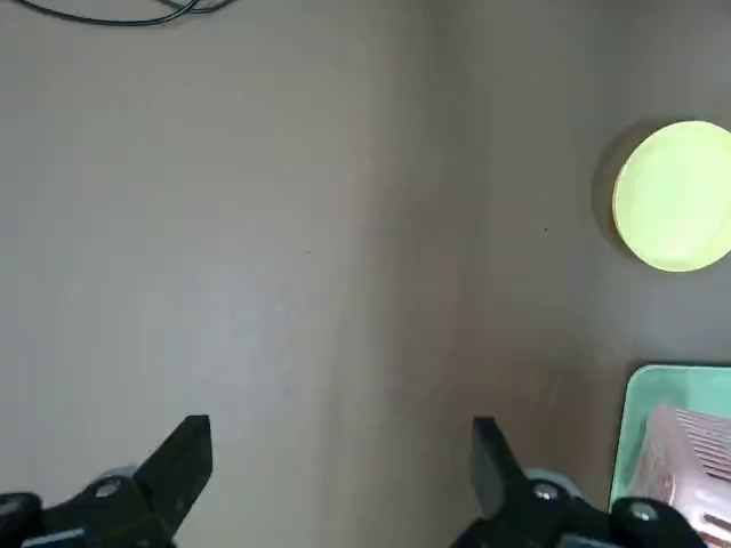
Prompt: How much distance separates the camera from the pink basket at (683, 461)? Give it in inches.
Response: About 16.7 inches.

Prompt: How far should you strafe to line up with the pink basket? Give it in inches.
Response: 12.2 inches to the right.

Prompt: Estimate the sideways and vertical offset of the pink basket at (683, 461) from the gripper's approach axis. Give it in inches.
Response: 12.2 inches to the right, then 6.2 inches down.

